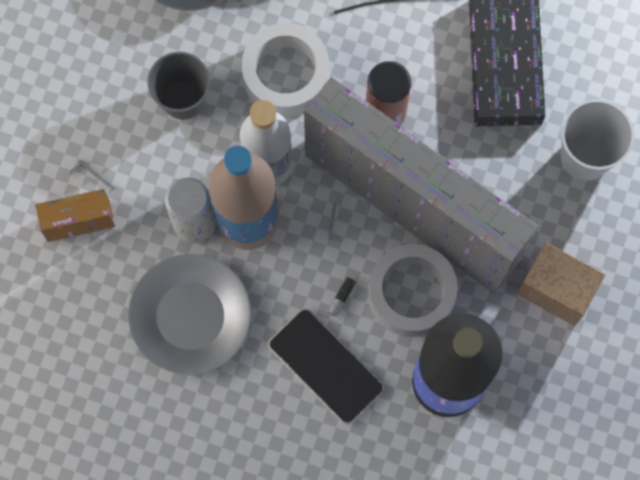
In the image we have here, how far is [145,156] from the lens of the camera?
90.85 inches

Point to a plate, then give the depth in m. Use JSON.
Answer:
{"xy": [189, 314], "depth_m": 2.261}

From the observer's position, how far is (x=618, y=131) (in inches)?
88.49

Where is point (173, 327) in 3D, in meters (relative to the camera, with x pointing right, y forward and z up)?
(-0.180, 2.257, -0.108)

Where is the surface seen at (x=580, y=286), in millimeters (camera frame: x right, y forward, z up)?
(311, 2195, -56)

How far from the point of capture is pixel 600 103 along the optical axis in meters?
2.22

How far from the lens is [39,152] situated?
2308 mm

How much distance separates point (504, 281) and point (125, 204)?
48.1 centimetres

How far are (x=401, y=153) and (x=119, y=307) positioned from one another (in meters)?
0.42

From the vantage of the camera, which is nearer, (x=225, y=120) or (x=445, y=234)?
(x=445, y=234)

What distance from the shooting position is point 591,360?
2.25 m

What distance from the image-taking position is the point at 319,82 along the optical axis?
2278 mm

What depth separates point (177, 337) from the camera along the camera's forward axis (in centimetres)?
225.5

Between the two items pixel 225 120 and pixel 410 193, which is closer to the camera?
pixel 410 193

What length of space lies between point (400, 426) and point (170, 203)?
15.45 inches

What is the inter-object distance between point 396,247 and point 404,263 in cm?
4.1

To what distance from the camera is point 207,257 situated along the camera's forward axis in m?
2.26
